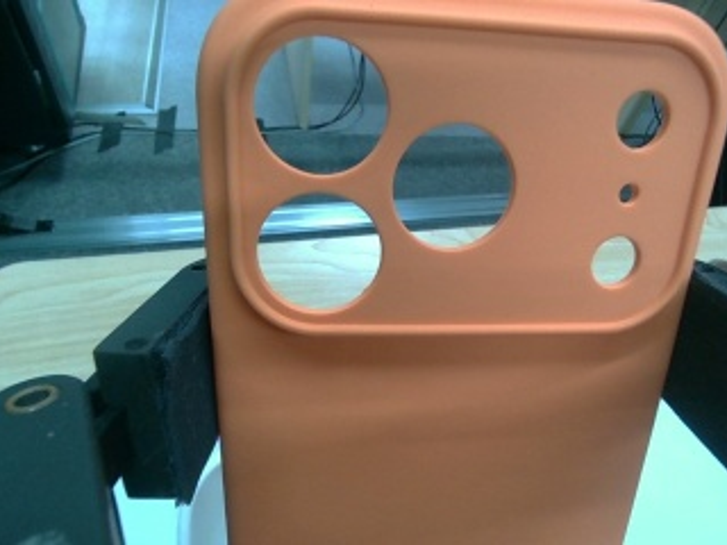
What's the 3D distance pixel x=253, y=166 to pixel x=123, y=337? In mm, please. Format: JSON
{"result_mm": 30}
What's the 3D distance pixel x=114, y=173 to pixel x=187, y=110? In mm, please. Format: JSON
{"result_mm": 335}
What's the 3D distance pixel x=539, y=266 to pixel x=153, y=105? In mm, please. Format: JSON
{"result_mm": 1644}
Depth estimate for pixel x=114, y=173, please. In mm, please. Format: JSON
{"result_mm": 1311}
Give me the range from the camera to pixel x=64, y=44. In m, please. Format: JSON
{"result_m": 1.35}
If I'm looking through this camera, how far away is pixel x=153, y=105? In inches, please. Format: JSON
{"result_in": 59}
